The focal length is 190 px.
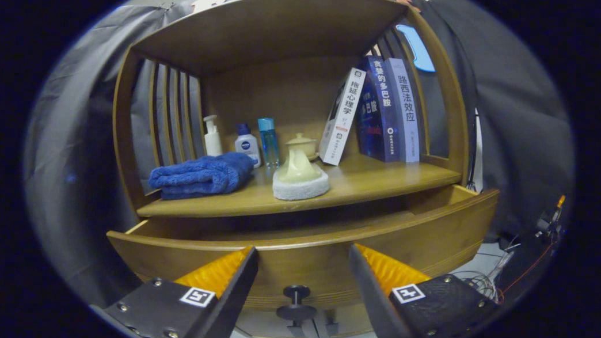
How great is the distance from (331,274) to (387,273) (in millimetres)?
68

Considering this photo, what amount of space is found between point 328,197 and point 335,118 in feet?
0.776

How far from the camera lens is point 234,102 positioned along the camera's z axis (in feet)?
1.753

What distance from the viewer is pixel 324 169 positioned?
37.3cm

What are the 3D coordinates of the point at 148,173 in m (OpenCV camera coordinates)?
(-0.592, 0.008, 0.555)

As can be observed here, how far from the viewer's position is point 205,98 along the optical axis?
525 millimetres

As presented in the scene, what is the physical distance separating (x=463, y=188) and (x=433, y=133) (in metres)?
0.141

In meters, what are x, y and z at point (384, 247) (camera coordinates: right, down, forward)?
(0.073, 0.078, 0.139)

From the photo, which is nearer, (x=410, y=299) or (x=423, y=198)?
(x=410, y=299)

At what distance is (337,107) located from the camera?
40.2 cm

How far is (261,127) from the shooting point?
46.1 centimetres

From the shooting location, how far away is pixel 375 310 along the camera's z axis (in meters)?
0.062

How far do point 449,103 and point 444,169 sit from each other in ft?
0.413

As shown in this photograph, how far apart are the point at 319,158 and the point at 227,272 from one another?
42.2cm

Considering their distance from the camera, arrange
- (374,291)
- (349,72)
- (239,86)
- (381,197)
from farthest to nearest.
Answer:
(239,86) → (349,72) → (381,197) → (374,291)

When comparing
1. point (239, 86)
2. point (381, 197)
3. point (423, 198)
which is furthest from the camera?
point (239, 86)

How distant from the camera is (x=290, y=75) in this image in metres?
0.515

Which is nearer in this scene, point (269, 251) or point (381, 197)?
point (269, 251)

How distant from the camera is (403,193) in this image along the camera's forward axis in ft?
0.699

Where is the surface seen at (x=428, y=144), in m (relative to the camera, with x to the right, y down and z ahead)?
(0.241, -0.057, 0.297)

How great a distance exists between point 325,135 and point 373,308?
450 millimetres

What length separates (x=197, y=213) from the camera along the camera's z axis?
0.223 metres

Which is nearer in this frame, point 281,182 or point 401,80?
point 281,182
